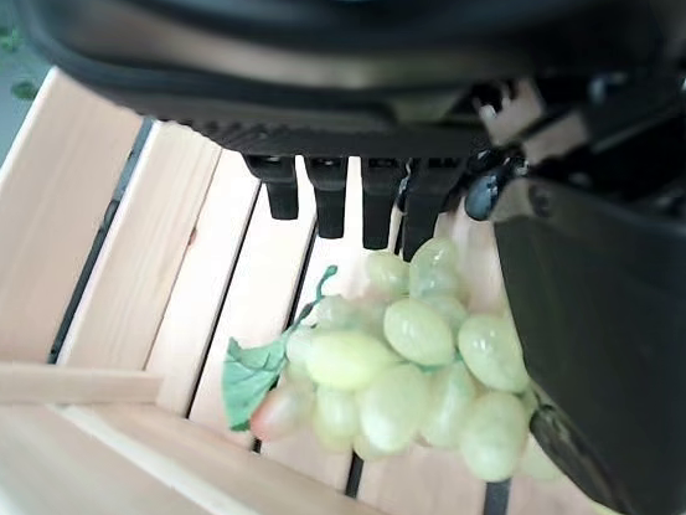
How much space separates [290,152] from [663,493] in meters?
0.095

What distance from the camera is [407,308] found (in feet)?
0.482

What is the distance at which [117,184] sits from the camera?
0.889 feet

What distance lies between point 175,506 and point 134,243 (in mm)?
205

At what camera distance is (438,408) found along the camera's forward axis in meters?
0.131

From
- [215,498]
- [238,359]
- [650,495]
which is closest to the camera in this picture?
[650,495]

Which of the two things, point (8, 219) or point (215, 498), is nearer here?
point (215, 498)

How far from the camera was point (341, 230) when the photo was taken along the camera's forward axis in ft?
0.491

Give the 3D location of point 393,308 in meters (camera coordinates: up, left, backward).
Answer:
(-0.020, -0.020, -0.149)

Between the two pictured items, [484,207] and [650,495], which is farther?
[484,207]

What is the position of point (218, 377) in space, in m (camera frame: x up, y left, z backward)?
(-0.075, 0.078, -0.235)

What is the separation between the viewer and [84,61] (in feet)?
0.160

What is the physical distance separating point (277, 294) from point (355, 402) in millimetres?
104

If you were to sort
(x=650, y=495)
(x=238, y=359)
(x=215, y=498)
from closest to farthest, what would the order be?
(x=650, y=495) < (x=215, y=498) < (x=238, y=359)

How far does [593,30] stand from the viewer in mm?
43

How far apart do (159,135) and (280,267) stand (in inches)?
5.80

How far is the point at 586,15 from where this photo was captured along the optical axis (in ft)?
0.135

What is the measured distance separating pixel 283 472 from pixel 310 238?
0.127 meters

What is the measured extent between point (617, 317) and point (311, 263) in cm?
18.1

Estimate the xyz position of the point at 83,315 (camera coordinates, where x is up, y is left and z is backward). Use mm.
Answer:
(-40, 177, -258)

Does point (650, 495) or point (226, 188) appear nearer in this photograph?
point (650, 495)

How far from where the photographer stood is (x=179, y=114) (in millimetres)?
58

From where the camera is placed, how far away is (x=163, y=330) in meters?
0.278
